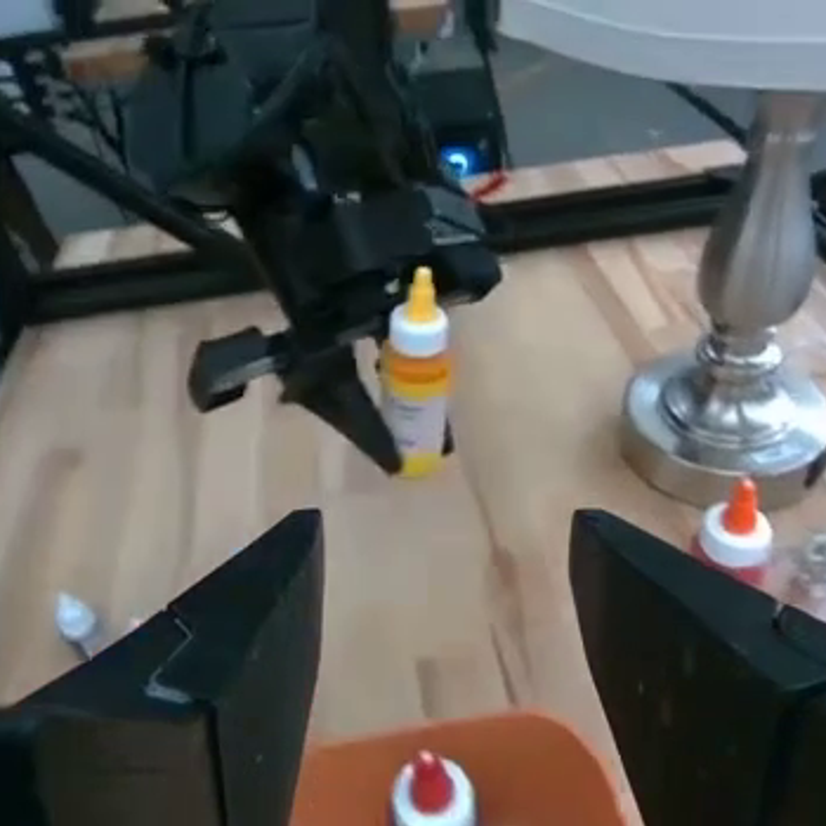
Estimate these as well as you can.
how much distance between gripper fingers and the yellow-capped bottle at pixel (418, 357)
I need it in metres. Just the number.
0.262

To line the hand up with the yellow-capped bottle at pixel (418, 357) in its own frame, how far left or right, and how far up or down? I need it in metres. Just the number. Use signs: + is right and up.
(0.002, -0.045)

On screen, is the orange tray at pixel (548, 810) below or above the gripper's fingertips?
below

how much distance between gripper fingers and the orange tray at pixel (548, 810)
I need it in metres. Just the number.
0.256

